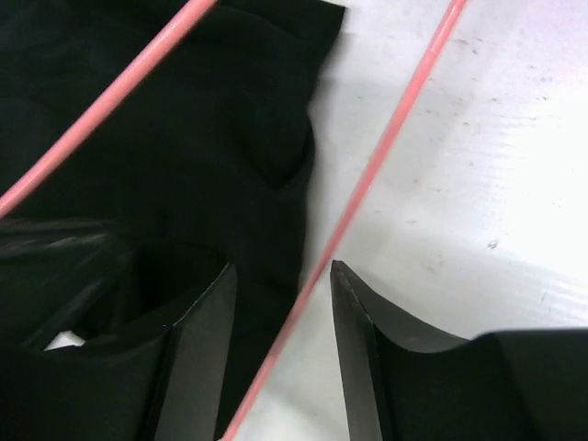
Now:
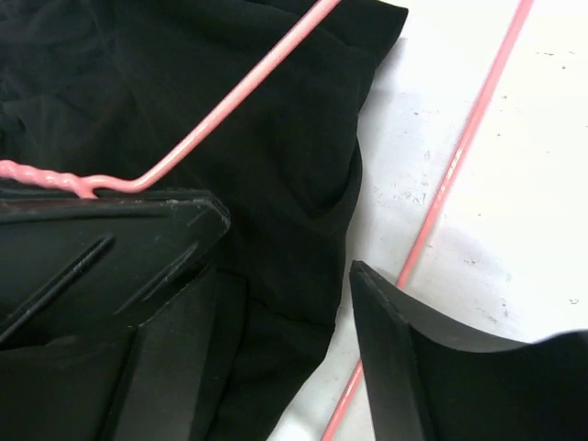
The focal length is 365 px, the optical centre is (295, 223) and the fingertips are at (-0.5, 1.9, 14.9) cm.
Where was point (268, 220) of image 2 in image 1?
[235, 193]
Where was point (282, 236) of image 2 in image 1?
[248, 206]
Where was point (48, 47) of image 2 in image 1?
[20, 52]
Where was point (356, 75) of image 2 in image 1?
[305, 64]
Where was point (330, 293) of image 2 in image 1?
[293, 256]
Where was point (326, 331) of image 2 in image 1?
[291, 292]
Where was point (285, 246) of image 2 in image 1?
[251, 214]
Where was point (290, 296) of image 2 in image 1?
[258, 260]
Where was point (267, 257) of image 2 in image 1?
[236, 227]
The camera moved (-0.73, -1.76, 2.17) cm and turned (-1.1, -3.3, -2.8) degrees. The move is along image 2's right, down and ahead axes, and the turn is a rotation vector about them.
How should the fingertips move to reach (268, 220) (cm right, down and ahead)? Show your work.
Match in image 1: (235, 193)
Lens distortion: small
Corrected for the turn = (235, 193) rotated by (1.1, 3.3, 2.8) degrees = (258, 184)
Shift in y = 184 - 220 = -36 px
Pixels from centre = 184 - 223 = -39 px
Depth = (focal length * move down - pixels from centre * move ahead) / shift = (365 * (-1.76) - (-39) * 2.17) / (-36) = (-642.4 - (-84.63)) / (-36) = -557.77 / (-36) = 15.5 cm
Right of the camera = (x - centre x) * depth / focal length = (268 - 295) * 15.5 / 365 = -1.1 cm
Down from the camera = (y - centre y) * depth / focal length = (220 - 223) * 15.5 / 365 = -0.1 cm
Offset = (right, down, depth) - fingertips = (-1.1, -0.1, 15.5) - (-0.5, 1.9, 14.9) = (-0.6, -2.0, 0.6) cm
Between the fingers? no
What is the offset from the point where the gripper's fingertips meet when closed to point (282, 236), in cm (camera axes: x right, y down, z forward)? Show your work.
Match in image 1: (248, 206)
Lens distortion: small
Corrected for the turn = (248, 206) rotated by (1.1, 3.3, 2.8) degrees = (270, 197)
Shift in y = 197 - 236 = -39 px
Pixels from centre = 197 - 223 = -26 px
Depth = (focal length * move down - pixels from centre * move ahead) / shift = (365 * (-1.76) - (-26) * 2.17) / (-39) = (-642.4 - (-56.42)) / (-39) = -585.98 / (-39) = 15.0 cm
Right of the camera = (x - centre x) * depth / focal length = (282 - 295) * 15.0 / 365 = -0.5 cm
Down from the camera = (y - centre y) * depth / focal length = (236 - 223) * 15.0 / 365 = 0.5 cm
Offset = (right, down, depth) - fingertips = (-0.5, 0.5, 15.0) - (-0.5, 1.9, 14.9) = (0.0, -1.4, 0.1) cm
Between the fingers? maybe
